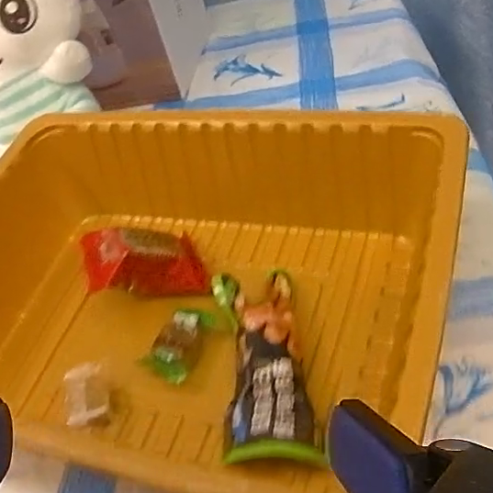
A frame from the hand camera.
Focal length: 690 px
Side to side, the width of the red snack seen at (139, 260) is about 3.6 cm.
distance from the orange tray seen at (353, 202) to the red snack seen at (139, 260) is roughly 12.0 cm
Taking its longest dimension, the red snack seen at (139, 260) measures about 6.4 cm.
